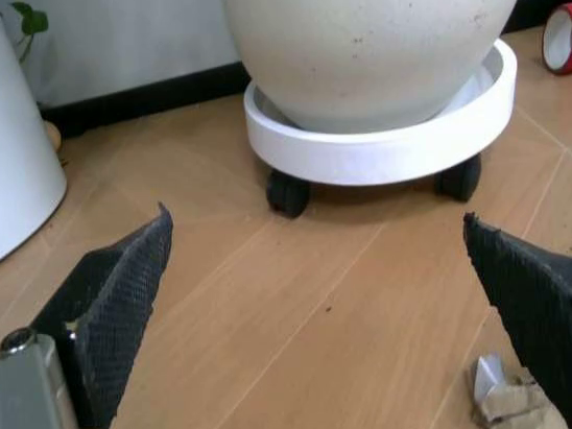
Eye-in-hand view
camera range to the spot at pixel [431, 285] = 36.6 centimetres.
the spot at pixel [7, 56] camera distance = 55.1 centimetres.
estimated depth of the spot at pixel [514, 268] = 9.4 centimetres.
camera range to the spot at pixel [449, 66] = 36.3 centimetres.
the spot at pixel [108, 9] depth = 82.4 centimetres.
